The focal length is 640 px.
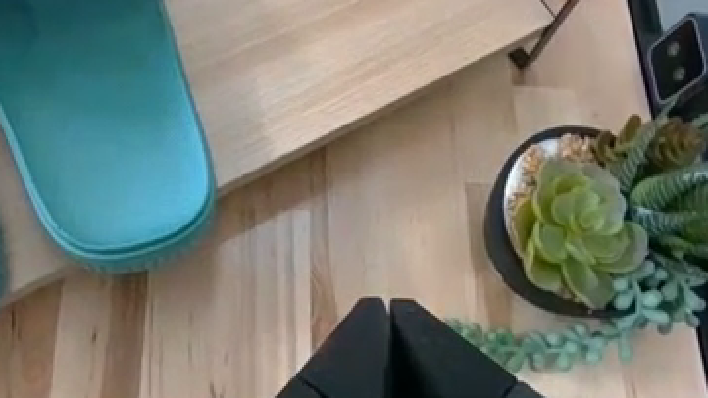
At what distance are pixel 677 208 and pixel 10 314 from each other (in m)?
0.344

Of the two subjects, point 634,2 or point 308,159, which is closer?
point 308,159

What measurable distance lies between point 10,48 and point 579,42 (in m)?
0.348

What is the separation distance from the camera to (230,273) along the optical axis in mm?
347

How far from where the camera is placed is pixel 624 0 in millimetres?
462

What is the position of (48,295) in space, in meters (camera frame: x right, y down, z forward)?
(-0.161, 0.051, 0.328)

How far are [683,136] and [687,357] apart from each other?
0.469 feet

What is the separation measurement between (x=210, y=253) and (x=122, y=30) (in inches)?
4.88

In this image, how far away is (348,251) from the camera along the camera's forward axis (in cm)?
36.1

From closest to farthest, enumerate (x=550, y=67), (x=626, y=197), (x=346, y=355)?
(x=346, y=355) → (x=626, y=197) → (x=550, y=67)

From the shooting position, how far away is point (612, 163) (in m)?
0.318

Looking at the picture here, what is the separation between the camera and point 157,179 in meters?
0.280

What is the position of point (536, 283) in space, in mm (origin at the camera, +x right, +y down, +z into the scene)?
(92, 43, 323)

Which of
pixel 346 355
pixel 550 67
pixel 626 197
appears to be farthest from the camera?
pixel 550 67

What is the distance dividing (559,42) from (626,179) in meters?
0.157

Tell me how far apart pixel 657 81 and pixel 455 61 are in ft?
0.495

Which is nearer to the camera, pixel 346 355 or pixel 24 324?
pixel 346 355

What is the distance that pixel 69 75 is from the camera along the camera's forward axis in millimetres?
289

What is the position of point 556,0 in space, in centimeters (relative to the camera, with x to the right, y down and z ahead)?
(14.1, -13.8, 45.1)

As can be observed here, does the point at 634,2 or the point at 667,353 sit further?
the point at 634,2

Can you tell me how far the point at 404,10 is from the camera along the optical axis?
1.185 feet

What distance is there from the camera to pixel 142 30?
11.93 inches

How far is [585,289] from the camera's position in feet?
1.054
